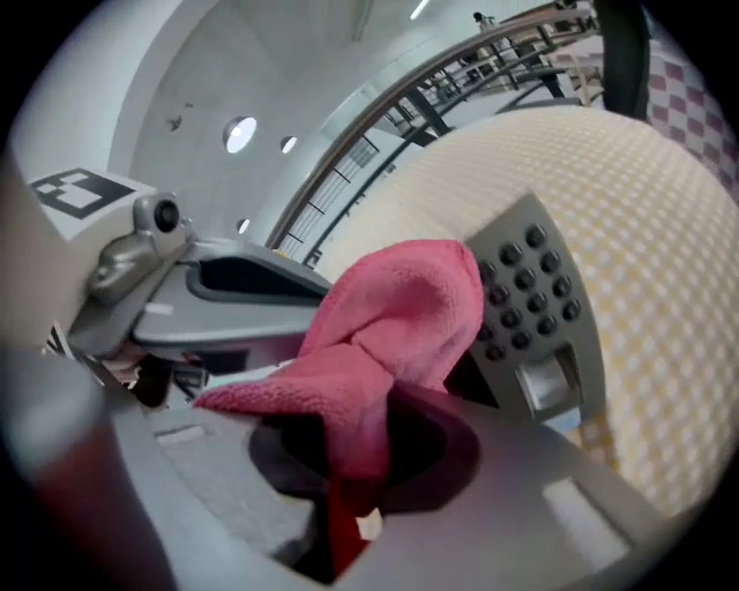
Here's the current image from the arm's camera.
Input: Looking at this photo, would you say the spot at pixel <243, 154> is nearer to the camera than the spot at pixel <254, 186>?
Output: Yes
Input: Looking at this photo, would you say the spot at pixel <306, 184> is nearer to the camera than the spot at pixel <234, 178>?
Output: Yes
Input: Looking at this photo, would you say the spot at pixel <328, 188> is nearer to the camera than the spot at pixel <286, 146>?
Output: No
